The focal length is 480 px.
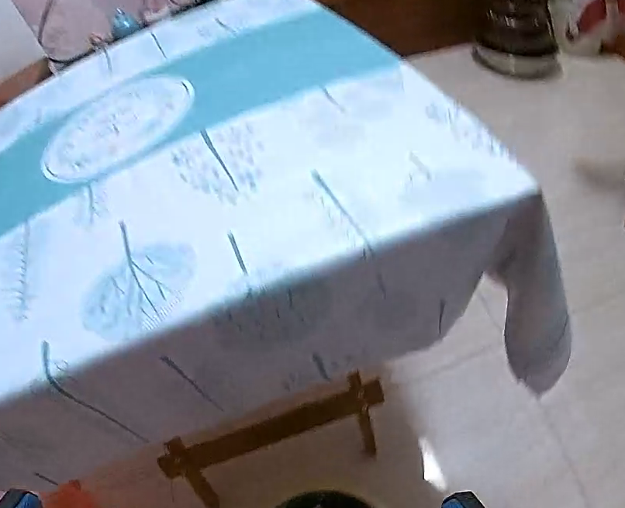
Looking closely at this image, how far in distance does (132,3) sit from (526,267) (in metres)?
1.92

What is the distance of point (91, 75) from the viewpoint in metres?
0.70

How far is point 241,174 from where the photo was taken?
0.44 meters

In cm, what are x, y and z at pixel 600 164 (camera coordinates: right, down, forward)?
(97.2, -35.5, 138.8)

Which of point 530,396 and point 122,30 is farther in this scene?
point 122,30

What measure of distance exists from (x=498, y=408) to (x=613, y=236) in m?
0.67

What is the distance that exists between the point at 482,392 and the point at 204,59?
84.2cm

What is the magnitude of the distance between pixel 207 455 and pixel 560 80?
1.93 m

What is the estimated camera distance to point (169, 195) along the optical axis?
444 mm

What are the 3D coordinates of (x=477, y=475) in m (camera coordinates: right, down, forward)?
(0.352, 0.426, 0.859)

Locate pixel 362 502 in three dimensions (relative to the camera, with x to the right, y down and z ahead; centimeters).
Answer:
(8.4, 36.1, 63.7)

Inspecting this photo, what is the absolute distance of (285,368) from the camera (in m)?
0.41

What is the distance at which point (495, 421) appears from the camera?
925mm

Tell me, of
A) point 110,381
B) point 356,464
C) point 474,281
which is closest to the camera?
point 110,381

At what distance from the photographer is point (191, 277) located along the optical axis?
1.220 feet

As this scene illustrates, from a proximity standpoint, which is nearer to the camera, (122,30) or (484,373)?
(484,373)

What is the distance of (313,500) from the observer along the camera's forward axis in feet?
2.25

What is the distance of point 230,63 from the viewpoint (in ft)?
1.98

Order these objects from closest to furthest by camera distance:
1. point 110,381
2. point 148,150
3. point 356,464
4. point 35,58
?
point 110,381
point 148,150
point 356,464
point 35,58

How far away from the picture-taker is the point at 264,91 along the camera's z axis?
1.761 ft

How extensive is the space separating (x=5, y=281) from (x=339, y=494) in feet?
1.82

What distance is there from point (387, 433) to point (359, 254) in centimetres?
70.5

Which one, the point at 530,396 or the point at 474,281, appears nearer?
the point at 474,281
